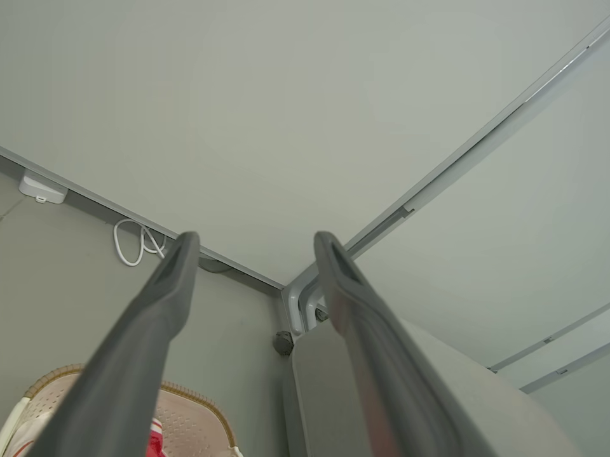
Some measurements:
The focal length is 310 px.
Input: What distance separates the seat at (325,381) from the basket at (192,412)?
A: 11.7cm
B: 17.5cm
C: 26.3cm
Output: C: 26.3cm
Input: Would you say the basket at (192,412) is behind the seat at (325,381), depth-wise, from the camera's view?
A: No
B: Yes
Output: A: No
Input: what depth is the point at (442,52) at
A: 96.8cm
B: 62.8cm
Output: B: 62.8cm
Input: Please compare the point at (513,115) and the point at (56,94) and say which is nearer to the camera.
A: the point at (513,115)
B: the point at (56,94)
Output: B: the point at (56,94)
